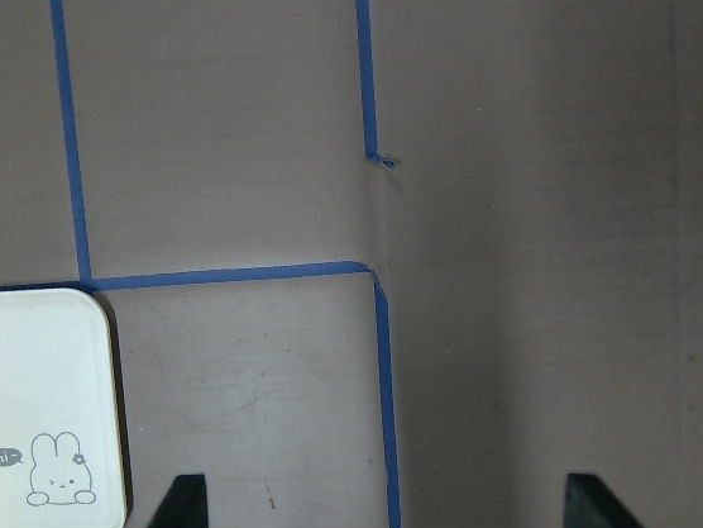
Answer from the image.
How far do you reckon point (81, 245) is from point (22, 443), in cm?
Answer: About 17.9 centimetres.
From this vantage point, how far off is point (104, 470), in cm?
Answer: About 49.2 centimetres.
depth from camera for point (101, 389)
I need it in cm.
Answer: About 48.6 centimetres.
